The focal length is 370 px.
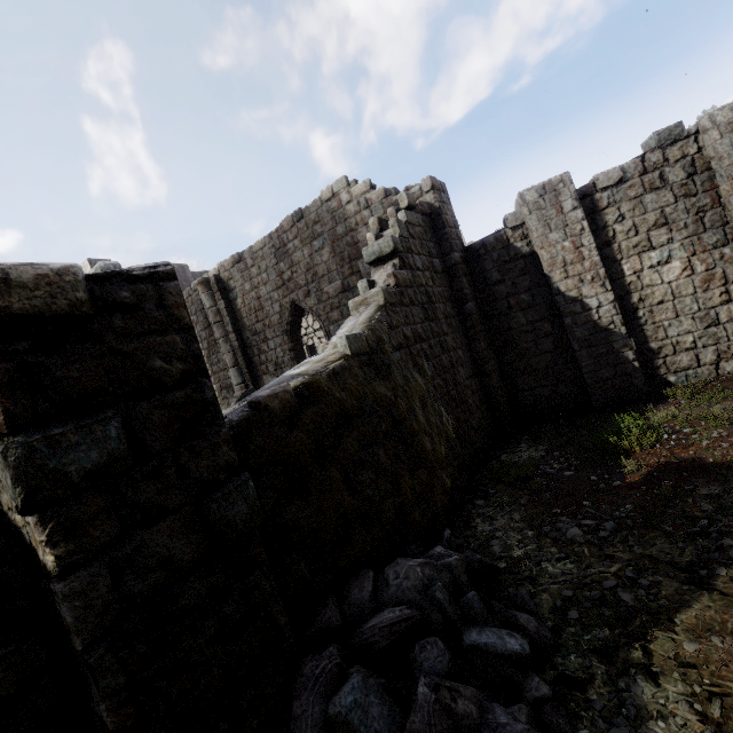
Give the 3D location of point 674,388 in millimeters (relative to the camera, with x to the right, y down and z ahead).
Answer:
(7860, 571, 9367)

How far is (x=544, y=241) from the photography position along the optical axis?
10.0m

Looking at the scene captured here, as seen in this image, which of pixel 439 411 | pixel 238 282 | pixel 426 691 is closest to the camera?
pixel 426 691

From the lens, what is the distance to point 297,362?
14.3 m

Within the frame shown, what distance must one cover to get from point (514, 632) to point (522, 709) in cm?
89

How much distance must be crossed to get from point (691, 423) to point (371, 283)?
680cm

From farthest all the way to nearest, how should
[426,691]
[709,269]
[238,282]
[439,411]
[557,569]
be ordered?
1. [238,282]
2. [709,269]
3. [439,411]
4. [557,569]
5. [426,691]

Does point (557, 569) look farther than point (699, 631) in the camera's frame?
Yes

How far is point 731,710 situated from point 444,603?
2.14 m

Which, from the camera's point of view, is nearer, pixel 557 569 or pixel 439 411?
pixel 557 569

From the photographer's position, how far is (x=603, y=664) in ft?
10.5

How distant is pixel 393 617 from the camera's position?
360cm

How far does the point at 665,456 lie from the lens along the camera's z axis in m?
6.42

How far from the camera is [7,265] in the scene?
2209 mm

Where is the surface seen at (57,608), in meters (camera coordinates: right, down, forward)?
(-1.81, 1.42, 2.15)

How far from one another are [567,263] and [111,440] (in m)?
10.9

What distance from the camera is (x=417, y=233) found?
9203 mm

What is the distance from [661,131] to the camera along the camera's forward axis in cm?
920

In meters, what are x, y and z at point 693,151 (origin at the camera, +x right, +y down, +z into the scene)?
(8.12, -5.33, 9.10)

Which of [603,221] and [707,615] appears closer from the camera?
[707,615]

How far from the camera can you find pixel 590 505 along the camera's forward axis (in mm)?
5684

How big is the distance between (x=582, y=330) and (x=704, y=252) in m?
3.37

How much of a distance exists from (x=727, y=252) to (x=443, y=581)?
36.0 feet
